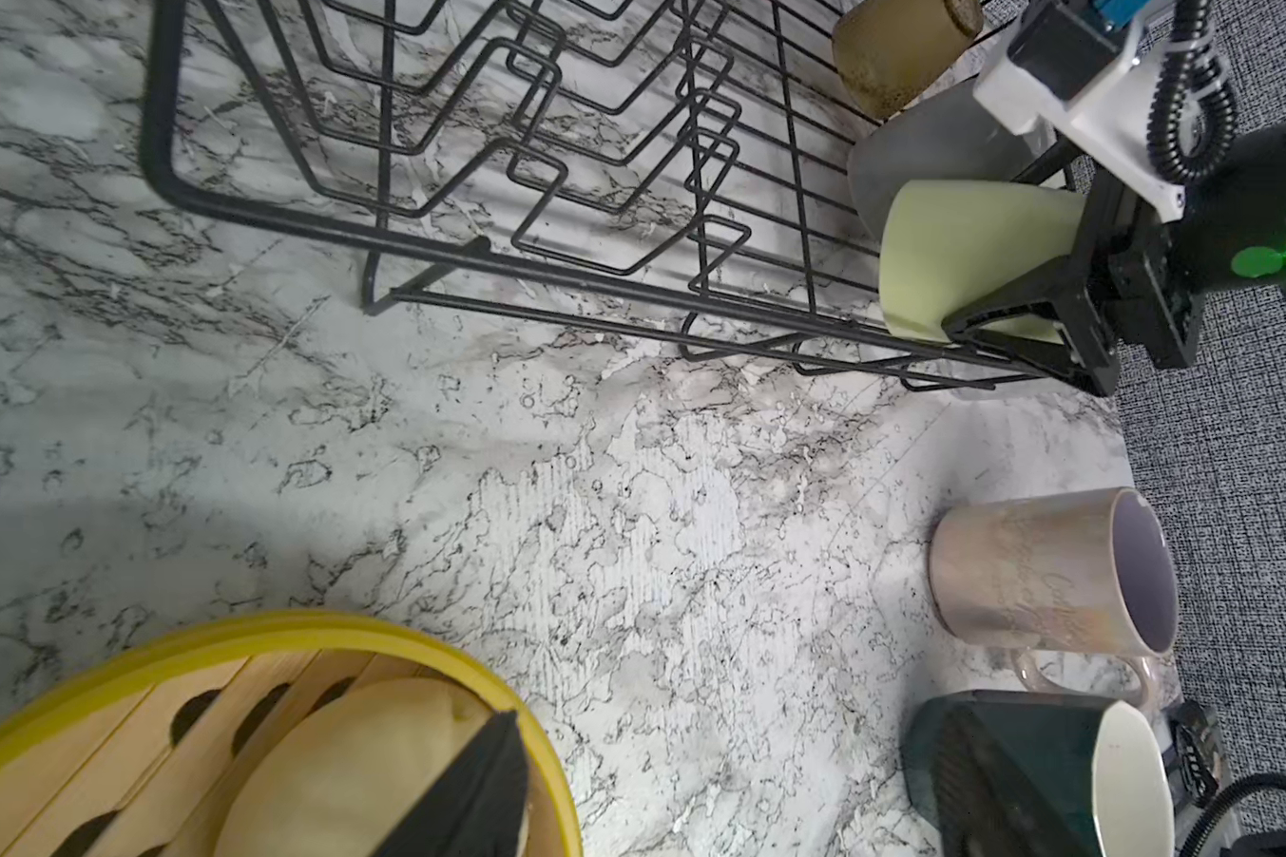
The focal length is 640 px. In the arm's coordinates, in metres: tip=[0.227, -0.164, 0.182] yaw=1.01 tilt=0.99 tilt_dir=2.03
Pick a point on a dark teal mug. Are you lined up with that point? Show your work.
Dark teal mug: at (1082, 745)
Going straight down, the gripper lands at: (461, 688)
Gap right in the image: about 0.268 m
Gap up in the image: about -0.036 m
Image right, in the arm's axes = (cos(yaw), sin(yaw)) = (cos(1.01), sin(1.01)) = (0.532, 0.847)
Image up, in the arm's axes = (-sin(yaw), cos(yaw)) = (-0.847, 0.532)
Move = gap right * image right + gap up * image up = 0.268 * (0.532, 0.847) + (-0.036) * (-0.847, 0.532) = (0.173, 0.208) m
Goal = tip + move = (0.227, -0.164) + (0.173, 0.208) = (0.400, 0.044) m
Distance to move = sqrt(0.173^2 + 0.208^2) = 0.271 m
Lined up (within 0.02 m)? 0.271 >= 0.02, so no
